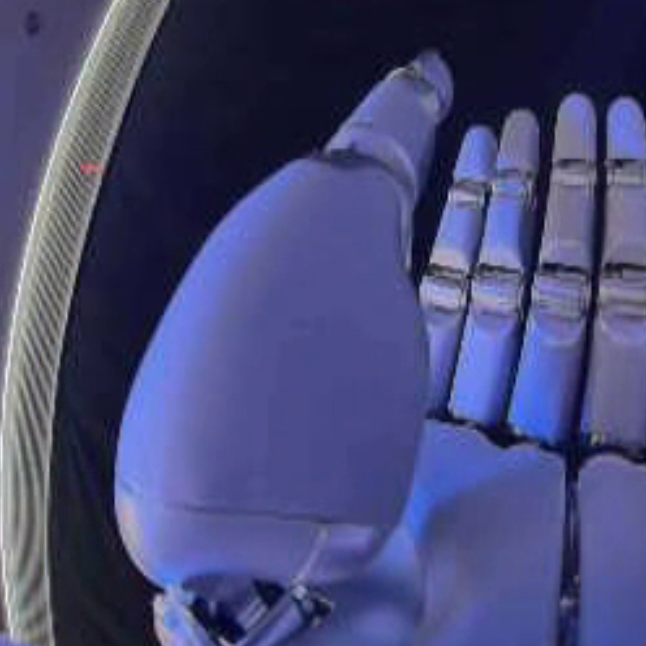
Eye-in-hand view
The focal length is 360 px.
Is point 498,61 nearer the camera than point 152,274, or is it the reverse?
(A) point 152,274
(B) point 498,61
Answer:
(B)
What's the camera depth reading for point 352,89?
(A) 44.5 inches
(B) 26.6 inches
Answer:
(B)
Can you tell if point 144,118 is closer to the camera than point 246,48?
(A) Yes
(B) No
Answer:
(B)
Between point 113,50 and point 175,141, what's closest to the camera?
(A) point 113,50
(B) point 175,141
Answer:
(B)
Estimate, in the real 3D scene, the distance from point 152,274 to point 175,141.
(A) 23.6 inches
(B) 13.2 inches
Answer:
(B)
